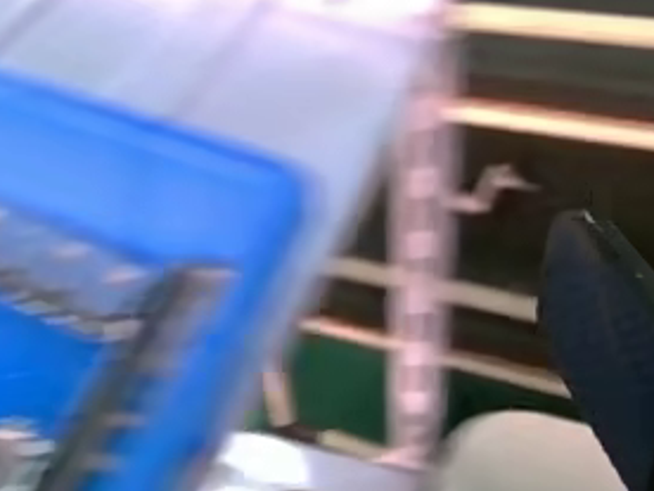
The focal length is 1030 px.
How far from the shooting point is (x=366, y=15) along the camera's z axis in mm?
601

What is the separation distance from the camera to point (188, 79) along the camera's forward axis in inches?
21.78

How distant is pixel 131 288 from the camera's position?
39.2 centimetres

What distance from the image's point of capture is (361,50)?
1.917 ft

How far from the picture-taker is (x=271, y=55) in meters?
0.576

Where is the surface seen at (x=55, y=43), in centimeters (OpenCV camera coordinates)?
(-15.5, -11.5, 56.8)

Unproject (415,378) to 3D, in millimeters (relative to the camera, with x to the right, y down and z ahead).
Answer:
(60, 95, 775)

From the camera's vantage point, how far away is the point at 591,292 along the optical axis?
0.151 metres

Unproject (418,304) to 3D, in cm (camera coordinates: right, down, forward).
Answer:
(5.9, 4.0, 73.7)

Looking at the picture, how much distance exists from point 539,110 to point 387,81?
63.3cm

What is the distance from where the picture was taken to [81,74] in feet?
1.808

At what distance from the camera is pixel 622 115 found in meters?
1.130

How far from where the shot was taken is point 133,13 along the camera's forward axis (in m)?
0.597

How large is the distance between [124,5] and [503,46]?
663 mm
